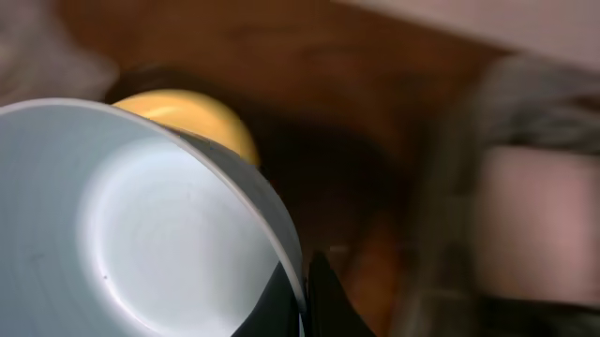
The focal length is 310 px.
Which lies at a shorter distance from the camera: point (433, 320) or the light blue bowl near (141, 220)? the light blue bowl near (141, 220)
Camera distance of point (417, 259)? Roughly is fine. 11 in
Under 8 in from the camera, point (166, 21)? nope
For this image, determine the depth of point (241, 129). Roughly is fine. 13 in
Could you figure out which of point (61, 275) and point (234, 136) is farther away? point (234, 136)
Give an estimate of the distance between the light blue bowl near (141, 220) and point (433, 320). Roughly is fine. 10 in
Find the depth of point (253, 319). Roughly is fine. 2 in
